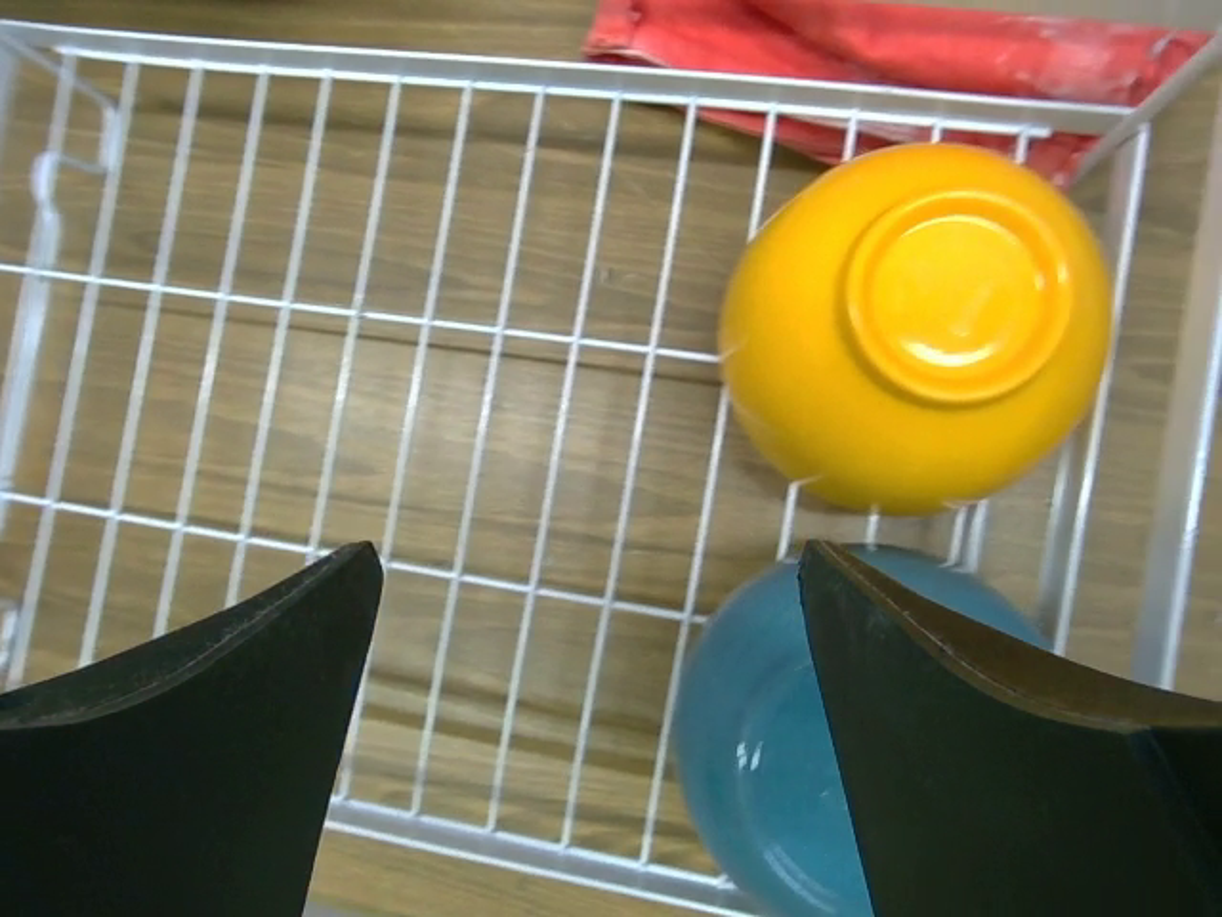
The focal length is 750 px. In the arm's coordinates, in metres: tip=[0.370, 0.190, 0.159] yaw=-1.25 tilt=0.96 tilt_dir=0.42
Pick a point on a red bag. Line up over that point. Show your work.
Red bag: at (804, 39)
Spot straight below the gripper: (650, 543)
Offset right in the picture ≈ 0.059 m
Offset up in the picture ≈ 0.173 m
Picture right, in the arm's axes = (cos(yaw), sin(yaw)) = (cos(-1.25), sin(-1.25)) = (0.315, -0.949)
Picture up, in the arm's axes = (-sin(yaw), cos(yaw)) = (0.949, 0.315)
Move = offset right × picture right + offset up × picture up = 0.059 × (0.315, -0.949) + 0.173 × (0.949, 0.315) = (0.183, -0.001) m
Target = tip + move = (0.370, 0.190) + (0.183, -0.001) = (0.553, 0.189) m
Length of the move = √(0.183² + (-0.001)²) = 0.183 m
Already lined up (within 0.02 m)? 0.183 ≥ 0.02, so no
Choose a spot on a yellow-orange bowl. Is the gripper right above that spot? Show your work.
Yellow-orange bowl: at (913, 335)
Spot straight below the gripper: (650, 543)
Offset right in the picture ≈ 0.073 m
Offset up in the picture ≈ 0.052 m
Picture right, in the arm's axes = (cos(yaw), sin(yaw)) = (cos(-1.25), sin(-1.25)) = (0.315, -0.949)
Picture up, in the arm's axes = (-sin(yaw), cos(yaw)) = (0.949, 0.315)
Move = offset right × picture right + offset up × picture up = 0.073 × (0.315, -0.949) + 0.052 × (0.949, 0.315) = (0.072, -0.053) m
Target = tip + move = (0.370, 0.190) + (0.072, -0.053) = (0.442, 0.137) m
Length of the move = √(0.072² + (-0.053)²) = 0.089 m
Lined up (within 0.02 m)? 0.089 ≥ 0.02, so no
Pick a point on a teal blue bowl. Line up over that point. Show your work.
Teal blue bowl: at (760, 784)
Spot straight below the gripper: (650, 543)
Offset right in the picture ≈ 0.036 m
Offset up in the picture ≈ -0.060 m
Picture right, in the arm's axes = (cos(yaw), sin(yaw)) = (cos(-1.25), sin(-1.25)) = (0.315, -0.949)
Picture up, in the arm's axes = (-sin(yaw), cos(yaw)) = (0.949, 0.315)
Move = offset right × picture right + offset up × picture up = 0.036 × (0.315, -0.949) + (-0.060) × (0.949, 0.315) = (-0.046, -0.053) m
Target = tip + move = (0.370, 0.190) + (-0.046, -0.053) = (0.324, 0.137) m
Length of the move = √((-0.046)² + (-0.053)²) = 0.070 m
Already lined up (within 0.02 m)? 0.070 ≥ 0.02, so no
